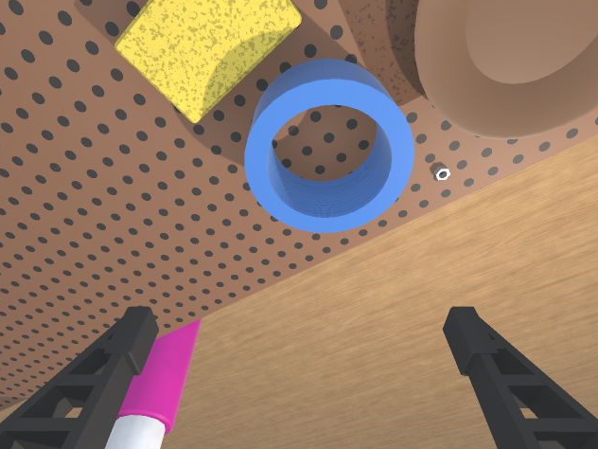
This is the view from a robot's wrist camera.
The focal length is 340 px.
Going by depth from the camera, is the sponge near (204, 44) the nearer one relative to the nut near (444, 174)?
Yes.

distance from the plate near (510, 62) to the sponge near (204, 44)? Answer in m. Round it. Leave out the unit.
0.19

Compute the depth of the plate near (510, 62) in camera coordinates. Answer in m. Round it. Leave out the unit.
0.21

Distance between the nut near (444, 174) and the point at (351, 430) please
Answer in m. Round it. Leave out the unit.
2.27

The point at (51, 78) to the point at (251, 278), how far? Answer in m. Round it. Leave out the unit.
0.22

